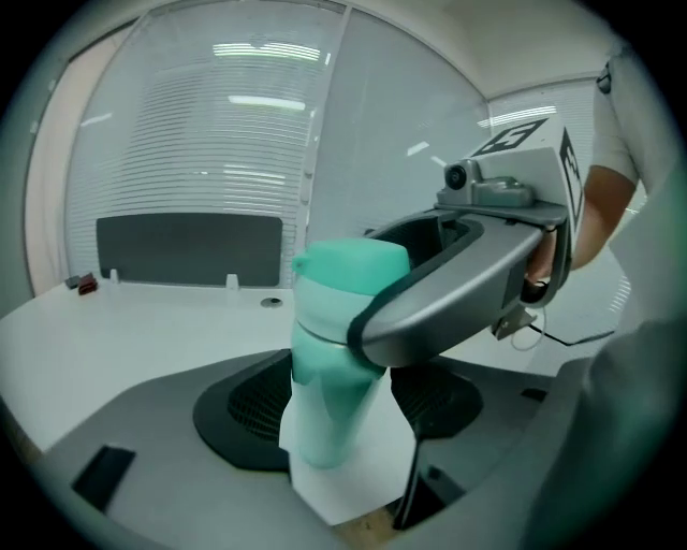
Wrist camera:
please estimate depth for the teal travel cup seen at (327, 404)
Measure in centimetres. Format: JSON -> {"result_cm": 5.6}
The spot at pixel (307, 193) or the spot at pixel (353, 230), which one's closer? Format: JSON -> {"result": "spot at pixel (307, 193)"}
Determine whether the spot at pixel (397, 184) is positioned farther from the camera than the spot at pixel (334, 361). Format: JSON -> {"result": true}
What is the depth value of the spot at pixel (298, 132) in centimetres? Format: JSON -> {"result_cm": 46.1}
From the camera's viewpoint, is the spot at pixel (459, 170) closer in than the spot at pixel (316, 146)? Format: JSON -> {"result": true}
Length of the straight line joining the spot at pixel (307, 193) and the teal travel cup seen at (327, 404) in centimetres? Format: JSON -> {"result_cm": 59.4}
